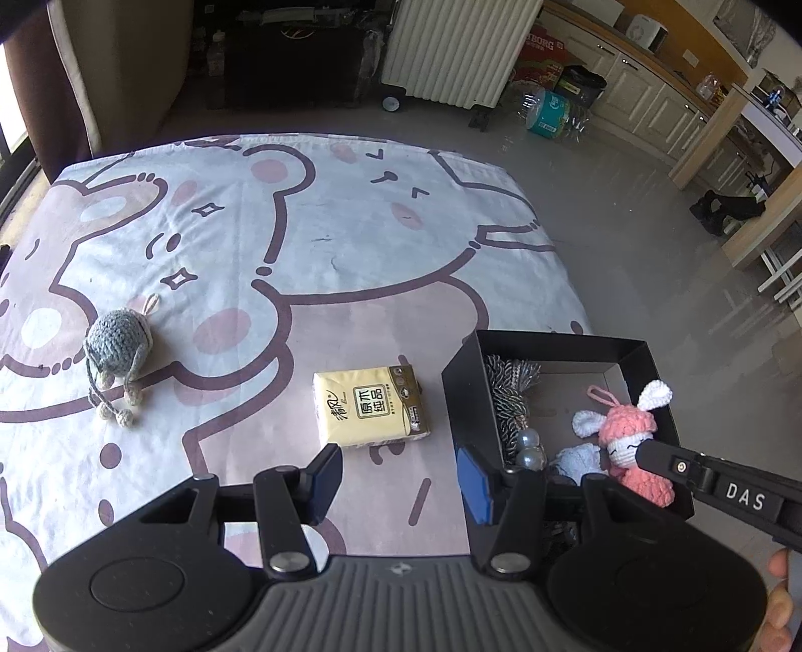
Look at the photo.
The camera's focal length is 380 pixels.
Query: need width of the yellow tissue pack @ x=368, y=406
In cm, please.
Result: 7.4 centimetres
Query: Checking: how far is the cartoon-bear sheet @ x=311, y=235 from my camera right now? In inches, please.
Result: 13.8 inches
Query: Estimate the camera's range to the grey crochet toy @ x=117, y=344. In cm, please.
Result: 20.9 centimetres
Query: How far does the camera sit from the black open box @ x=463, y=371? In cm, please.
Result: 27.1 centimetres
